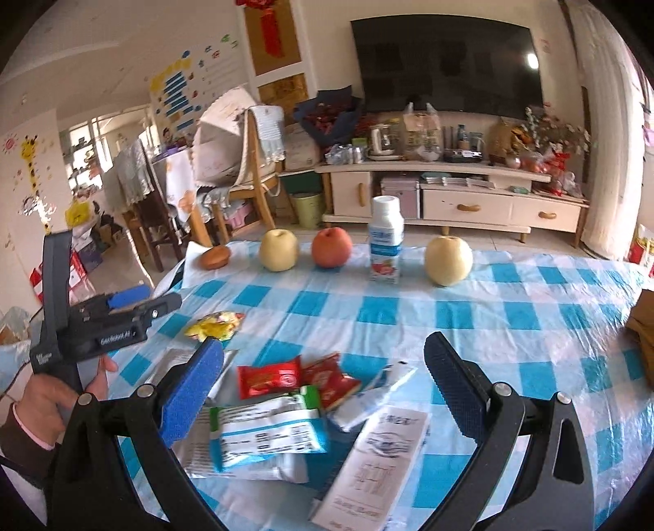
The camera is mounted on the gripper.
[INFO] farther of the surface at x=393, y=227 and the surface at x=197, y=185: the surface at x=197, y=185
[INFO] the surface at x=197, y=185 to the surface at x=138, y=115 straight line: 4.12 m
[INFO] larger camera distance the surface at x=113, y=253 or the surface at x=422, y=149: the surface at x=113, y=253
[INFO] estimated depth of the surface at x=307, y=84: 1.41 m
